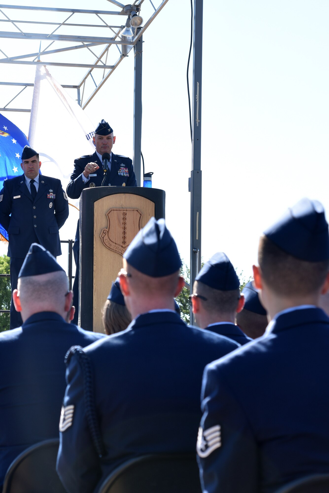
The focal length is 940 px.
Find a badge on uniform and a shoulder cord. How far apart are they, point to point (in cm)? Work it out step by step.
Badge on uniform: pixel (208, 440), depth ≈ 288.9 cm
Shoulder cord: pixel (88, 397), depth ≈ 312.9 cm
Offset in the image plane ≈ 39.7 cm
Depth offset = 312.9 − 288.9 = 24.0 cm
Distance = √(offset in the image plane² + depth offset²) = √(39.7² + 24.0²) = 46.4 cm
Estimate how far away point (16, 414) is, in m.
3.444
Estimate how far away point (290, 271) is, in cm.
295.8
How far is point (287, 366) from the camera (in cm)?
288.8
